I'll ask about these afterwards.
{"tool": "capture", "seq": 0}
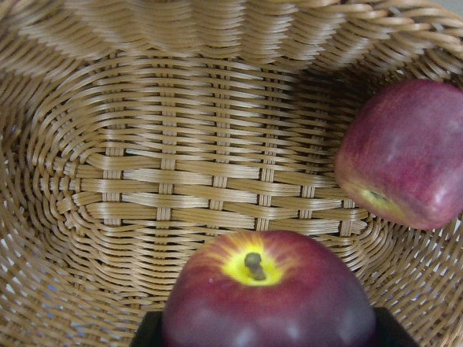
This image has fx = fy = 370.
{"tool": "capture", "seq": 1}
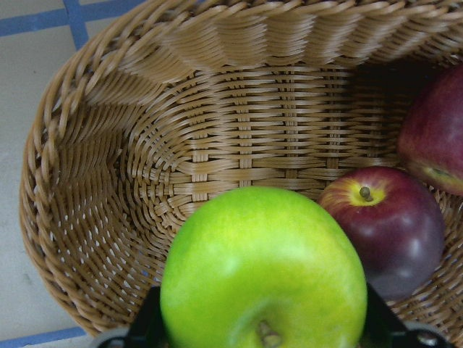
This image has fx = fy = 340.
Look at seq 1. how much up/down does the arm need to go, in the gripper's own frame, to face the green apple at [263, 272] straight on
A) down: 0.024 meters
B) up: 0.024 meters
B

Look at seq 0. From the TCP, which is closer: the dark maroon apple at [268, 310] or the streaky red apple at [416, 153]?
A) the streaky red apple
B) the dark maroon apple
B

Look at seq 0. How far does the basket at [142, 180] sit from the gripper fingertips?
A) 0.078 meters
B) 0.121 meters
B

